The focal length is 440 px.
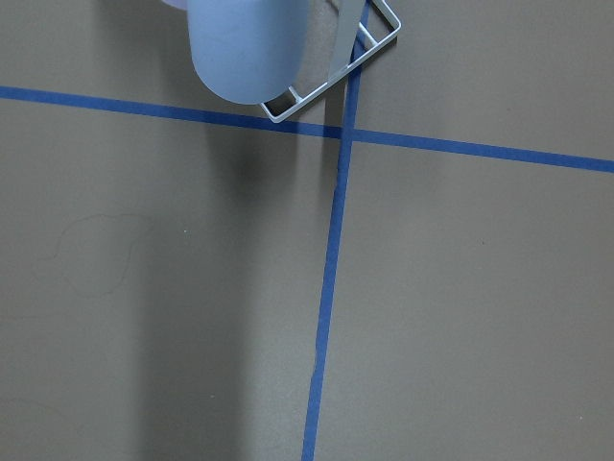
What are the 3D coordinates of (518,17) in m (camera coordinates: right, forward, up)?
(0.180, 0.375, 0.179)

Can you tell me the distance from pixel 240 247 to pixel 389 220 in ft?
0.419

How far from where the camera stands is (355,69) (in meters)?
0.373

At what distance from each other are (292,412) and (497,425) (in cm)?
17.3

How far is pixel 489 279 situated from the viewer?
372mm

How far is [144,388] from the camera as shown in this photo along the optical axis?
36.9 centimetres

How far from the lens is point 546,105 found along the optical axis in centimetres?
37.4

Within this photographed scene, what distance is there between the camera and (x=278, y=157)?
0.372m

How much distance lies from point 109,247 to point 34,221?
0.221ft

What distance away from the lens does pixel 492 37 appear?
0.374m

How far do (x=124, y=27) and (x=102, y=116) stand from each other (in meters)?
0.078

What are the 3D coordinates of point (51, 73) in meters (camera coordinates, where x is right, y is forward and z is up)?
(-0.216, 0.372, 0.131)

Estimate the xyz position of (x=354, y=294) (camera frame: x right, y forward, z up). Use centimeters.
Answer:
(4.0, 37.1, -5.5)

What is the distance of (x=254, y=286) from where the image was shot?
0.371 meters

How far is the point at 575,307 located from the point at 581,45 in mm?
223

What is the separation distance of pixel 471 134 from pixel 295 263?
184mm

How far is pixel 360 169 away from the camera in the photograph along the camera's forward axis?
1.223 ft

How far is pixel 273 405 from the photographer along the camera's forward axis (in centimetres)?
37.0
